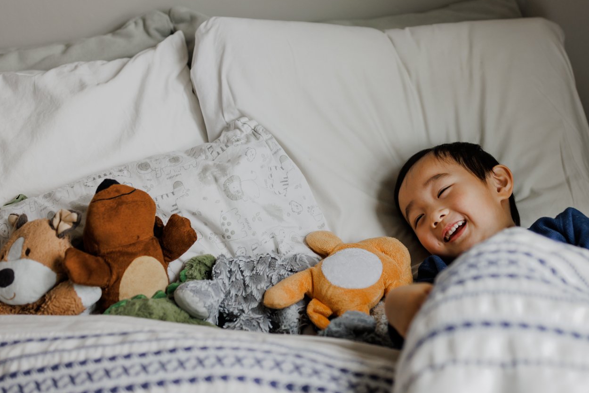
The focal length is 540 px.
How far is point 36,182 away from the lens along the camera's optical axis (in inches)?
44.0

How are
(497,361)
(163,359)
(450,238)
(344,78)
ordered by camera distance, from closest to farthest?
(497,361) → (163,359) → (450,238) → (344,78)

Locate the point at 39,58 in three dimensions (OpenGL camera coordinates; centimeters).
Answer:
(-63, 34, -135)

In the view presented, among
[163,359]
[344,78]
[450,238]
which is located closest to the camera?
[163,359]

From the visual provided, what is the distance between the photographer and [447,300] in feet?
1.80

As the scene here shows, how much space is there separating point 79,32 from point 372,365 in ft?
4.06

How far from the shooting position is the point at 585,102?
1.64 m

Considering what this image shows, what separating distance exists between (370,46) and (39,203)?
0.82 metres

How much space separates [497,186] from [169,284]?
0.70 m

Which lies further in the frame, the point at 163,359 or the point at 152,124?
the point at 152,124

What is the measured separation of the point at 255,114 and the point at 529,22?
754 mm

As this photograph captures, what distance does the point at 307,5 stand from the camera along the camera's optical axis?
5.00ft

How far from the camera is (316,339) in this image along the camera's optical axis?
0.74 m

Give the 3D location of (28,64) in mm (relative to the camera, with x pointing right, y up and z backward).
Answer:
(-647, 322, -1337)

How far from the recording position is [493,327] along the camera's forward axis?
0.52 m

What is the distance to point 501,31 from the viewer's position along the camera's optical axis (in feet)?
4.39

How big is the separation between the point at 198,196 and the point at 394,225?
431mm

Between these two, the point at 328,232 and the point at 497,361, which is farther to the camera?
the point at 328,232

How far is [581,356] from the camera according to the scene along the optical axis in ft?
1.65

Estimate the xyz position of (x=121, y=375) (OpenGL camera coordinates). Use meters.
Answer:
(-0.20, -0.21, -0.64)

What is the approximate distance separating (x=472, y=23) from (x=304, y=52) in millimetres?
451

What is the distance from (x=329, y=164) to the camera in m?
1.20
